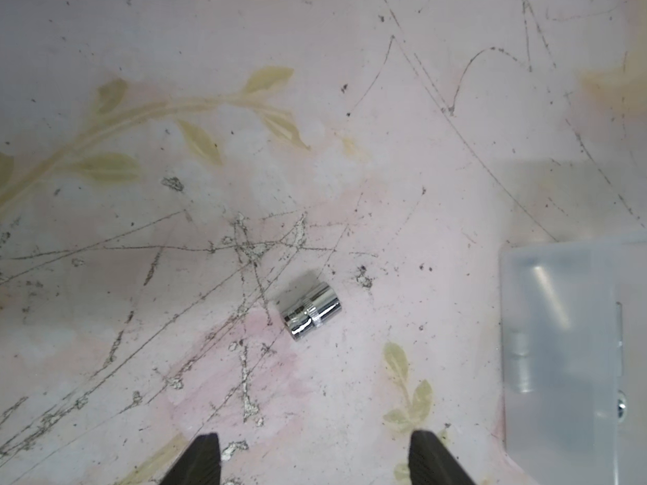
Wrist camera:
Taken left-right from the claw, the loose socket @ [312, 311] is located 0.1 centimeters to the left.
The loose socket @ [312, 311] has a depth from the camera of 17.4 centimeters.
